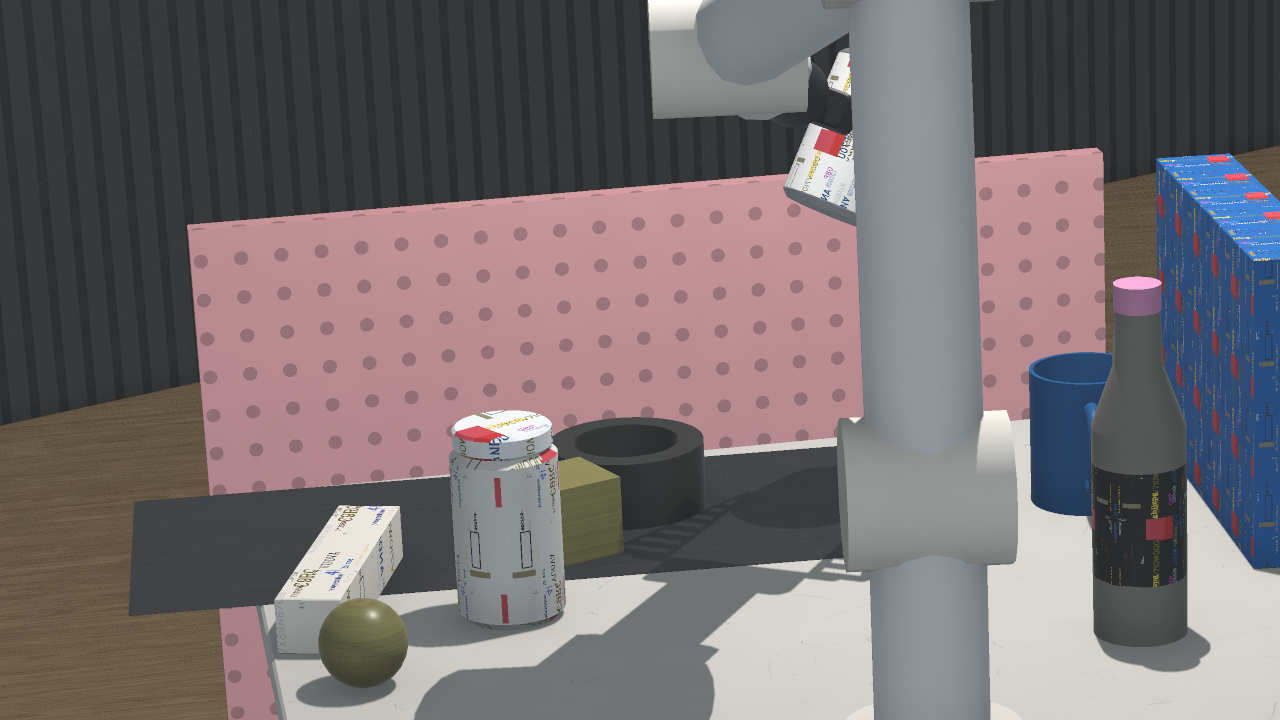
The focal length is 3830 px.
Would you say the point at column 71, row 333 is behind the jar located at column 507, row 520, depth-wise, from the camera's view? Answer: Yes
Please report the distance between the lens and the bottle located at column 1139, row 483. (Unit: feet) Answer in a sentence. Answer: From the viewpoint of this photo, the bottle located at column 1139, row 483 is 7.9 feet away.
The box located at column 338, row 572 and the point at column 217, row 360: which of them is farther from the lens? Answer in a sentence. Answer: Looking at the box located at column 338, row 572 and the point at column 217, row 360, the one further back is the point at column 217, row 360.
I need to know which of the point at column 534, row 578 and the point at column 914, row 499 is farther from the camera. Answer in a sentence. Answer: Of the point at column 534, row 578 and the point at column 914, row 499, the one with the larger depth is the point at column 534, row 578.
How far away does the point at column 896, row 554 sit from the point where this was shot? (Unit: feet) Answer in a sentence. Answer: The point at column 896, row 554 has a depth from the camera of 7.1 feet.
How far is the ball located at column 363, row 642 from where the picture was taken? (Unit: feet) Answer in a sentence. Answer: The camera sees the ball located at column 363, row 642 at a depth of 7.8 feet.
